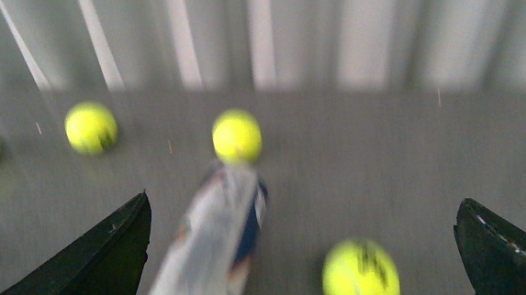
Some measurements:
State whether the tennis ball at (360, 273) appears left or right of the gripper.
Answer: right
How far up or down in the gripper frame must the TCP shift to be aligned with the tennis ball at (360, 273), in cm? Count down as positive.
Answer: 19.8
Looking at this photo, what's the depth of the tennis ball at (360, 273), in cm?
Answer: 31.2
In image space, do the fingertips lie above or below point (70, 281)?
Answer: above
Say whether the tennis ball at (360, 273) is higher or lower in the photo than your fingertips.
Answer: lower
